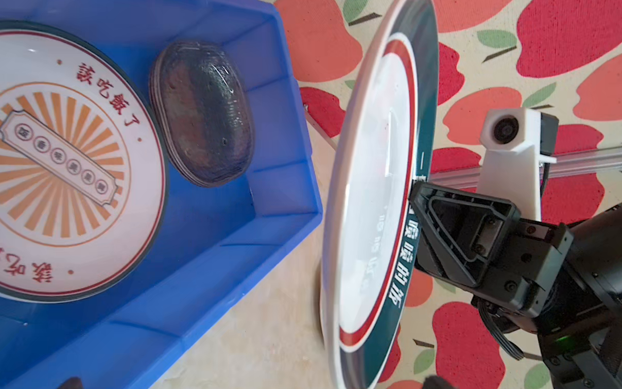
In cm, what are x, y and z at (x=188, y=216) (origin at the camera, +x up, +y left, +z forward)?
(-2.2, 13.6, 36.0)

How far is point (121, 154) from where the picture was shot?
0.277 meters

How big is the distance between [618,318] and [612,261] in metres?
0.043

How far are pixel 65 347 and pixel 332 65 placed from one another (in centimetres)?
52.8

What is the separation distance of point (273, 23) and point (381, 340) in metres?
0.329

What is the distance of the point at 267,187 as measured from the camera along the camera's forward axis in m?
0.453

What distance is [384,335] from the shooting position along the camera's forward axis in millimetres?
214

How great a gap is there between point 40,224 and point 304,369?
44.6 cm

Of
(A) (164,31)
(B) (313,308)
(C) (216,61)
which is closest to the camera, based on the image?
(A) (164,31)

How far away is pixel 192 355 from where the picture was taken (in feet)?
1.148

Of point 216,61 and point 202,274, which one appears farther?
point 216,61

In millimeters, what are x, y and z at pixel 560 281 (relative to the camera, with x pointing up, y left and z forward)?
(-67, -201, 324)

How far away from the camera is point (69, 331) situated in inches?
9.43

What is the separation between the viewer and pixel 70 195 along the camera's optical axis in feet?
0.763

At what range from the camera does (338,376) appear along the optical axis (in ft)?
0.442

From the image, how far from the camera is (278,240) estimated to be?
36.9 centimetres

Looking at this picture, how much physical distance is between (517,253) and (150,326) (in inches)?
10.62

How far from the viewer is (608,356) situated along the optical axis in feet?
1.000

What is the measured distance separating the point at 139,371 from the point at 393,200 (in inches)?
7.32

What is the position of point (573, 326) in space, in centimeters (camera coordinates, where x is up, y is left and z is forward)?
(-10.5, -21.7, 33.3)

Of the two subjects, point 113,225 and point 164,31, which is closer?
point 113,225

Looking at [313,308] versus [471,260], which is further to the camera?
[313,308]

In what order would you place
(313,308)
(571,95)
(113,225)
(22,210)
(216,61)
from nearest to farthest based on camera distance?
(22,210)
(113,225)
(216,61)
(313,308)
(571,95)
